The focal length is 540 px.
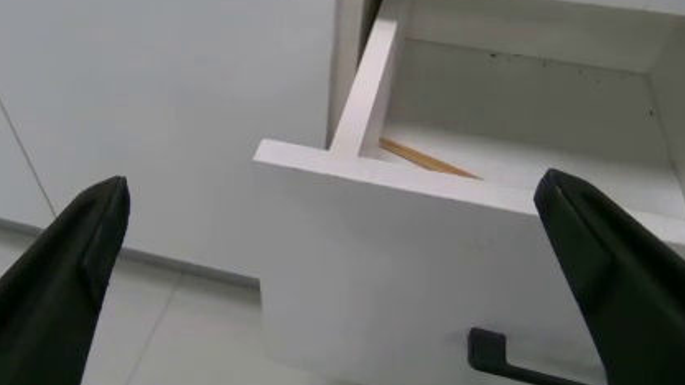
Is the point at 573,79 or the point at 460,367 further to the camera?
the point at 573,79

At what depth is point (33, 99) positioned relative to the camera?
0.577 m

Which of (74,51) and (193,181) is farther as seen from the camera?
(193,181)

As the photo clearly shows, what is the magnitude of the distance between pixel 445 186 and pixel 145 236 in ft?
1.743

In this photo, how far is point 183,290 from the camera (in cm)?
80.3

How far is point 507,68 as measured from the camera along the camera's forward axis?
0.661m

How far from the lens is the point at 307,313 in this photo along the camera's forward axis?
36.5 centimetres

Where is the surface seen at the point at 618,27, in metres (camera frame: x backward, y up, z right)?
(-0.639, 0.184, 0.306)

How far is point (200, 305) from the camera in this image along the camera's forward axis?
0.789 m

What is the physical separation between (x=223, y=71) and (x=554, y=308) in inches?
13.84

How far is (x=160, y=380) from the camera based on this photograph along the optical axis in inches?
28.06

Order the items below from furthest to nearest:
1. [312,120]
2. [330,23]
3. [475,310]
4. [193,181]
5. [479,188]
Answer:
1. [193,181]
2. [312,120]
3. [330,23]
4. [475,310]
5. [479,188]

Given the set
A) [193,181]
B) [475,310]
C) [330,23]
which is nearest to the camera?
[475,310]

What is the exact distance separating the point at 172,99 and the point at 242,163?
99mm

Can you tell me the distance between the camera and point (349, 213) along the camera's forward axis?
0.288 metres

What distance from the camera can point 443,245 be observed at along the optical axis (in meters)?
0.291

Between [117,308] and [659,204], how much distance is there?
2.309 ft

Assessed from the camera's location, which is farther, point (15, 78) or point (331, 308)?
point (15, 78)

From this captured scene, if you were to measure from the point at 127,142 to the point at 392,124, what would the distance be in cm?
29.4

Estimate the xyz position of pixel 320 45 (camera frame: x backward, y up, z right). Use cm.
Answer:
(-46.9, 12.6, -2.1)

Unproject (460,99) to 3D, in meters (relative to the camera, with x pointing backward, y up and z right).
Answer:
(-0.613, 0.102, 0.127)

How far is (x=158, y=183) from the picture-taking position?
24.52 inches

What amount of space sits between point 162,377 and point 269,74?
46.3cm
